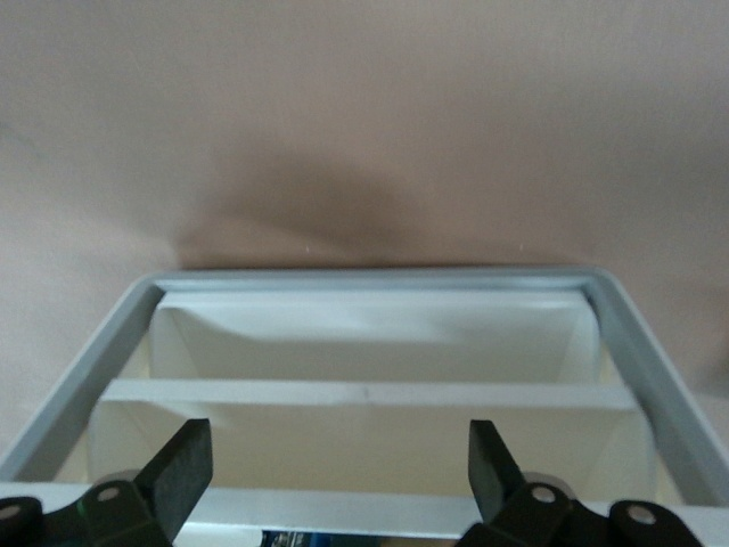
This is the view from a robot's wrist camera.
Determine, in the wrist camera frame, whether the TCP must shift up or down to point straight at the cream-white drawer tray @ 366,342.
up
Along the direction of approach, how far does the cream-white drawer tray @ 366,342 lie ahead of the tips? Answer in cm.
11.0
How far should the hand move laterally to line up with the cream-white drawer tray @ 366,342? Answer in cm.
right by 0.9
